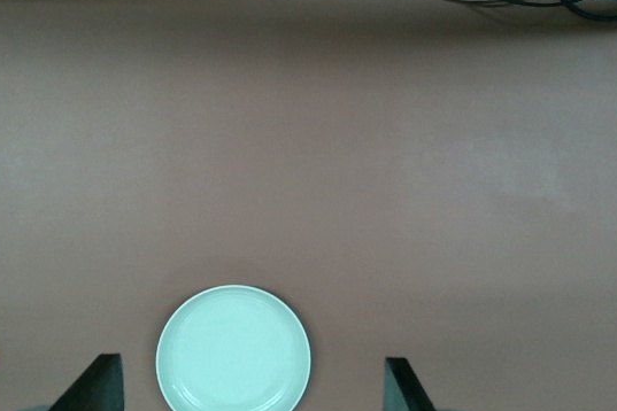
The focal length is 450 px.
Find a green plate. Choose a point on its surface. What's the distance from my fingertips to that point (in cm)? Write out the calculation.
Where the fingertips would meet: at (257, 366), depth ≈ 16.4 cm
Green plate: at (233, 362), depth ≈ 58.9 cm
Forward = object depth - fingertip depth = 58.9 - 16.4 = 42.5 cm
Right of the fingertips ≈ -5.9 cm
Down from the fingertips ≈ 14.9 cm
Distance = sqrt(forward^2 + right^2 + down^2) = sqrt(42.5^2 + (-5.9)^2 + 14.9^2) = 45.4 cm
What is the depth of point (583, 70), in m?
0.629
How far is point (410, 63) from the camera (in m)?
0.615
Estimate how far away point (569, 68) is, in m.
0.628
